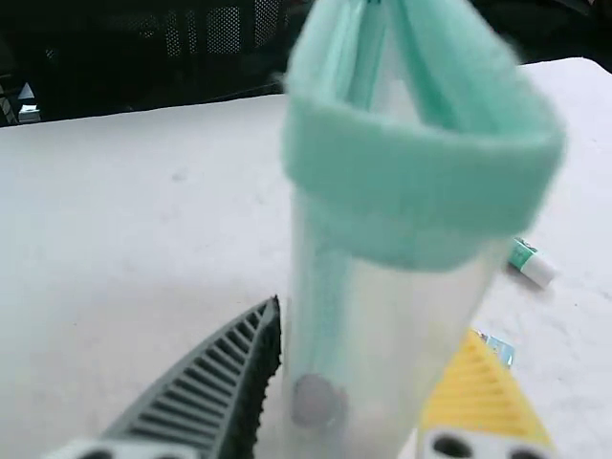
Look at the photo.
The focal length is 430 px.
### Which is farther away in this picture, pixel x=279, y=239 or pixel x=77, y=90?
Probably pixel x=77, y=90.

### Estimate the distance from the camera to pixel x=147, y=332.
Close to 268 mm.

### Need the farther of pixel x=566, y=116 and pixel x=16, y=219 from the camera.
Pixel x=566, y=116, by depth.

